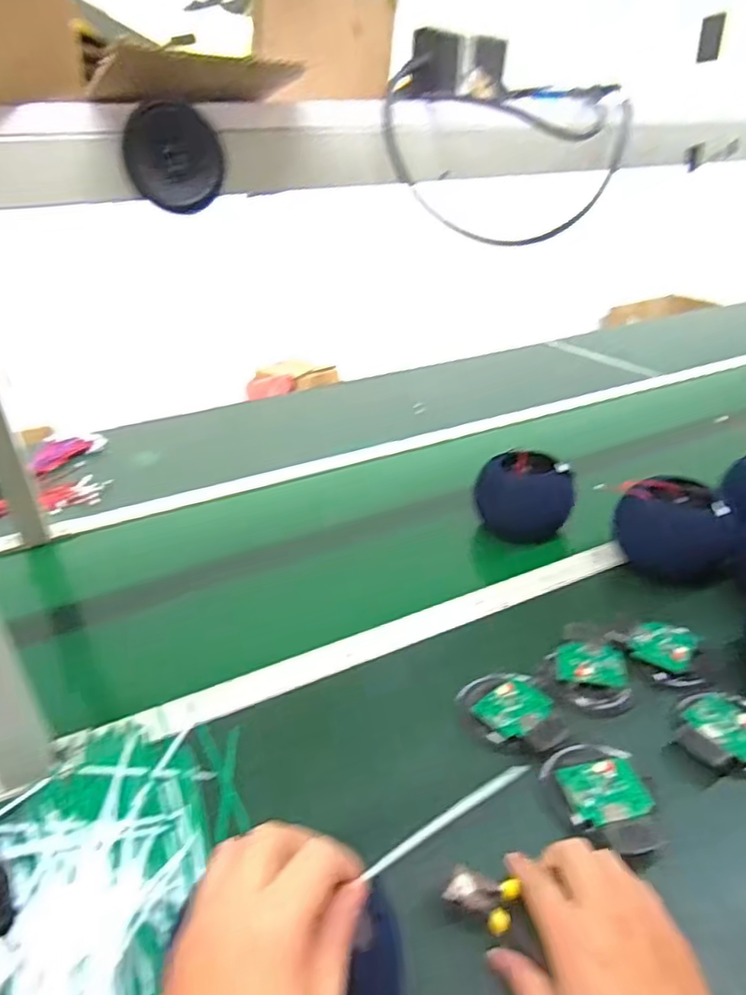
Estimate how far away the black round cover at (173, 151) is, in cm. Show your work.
Edges: (175, 101), (175, 214)
True size ≈ 7.3 cm
Size in the image = 214 - 101 = 113 px
Focal length ≈ 600 px
Depth = focal length * true size / size in the image = 600 * 7.3 / 113 = 38.8 cm
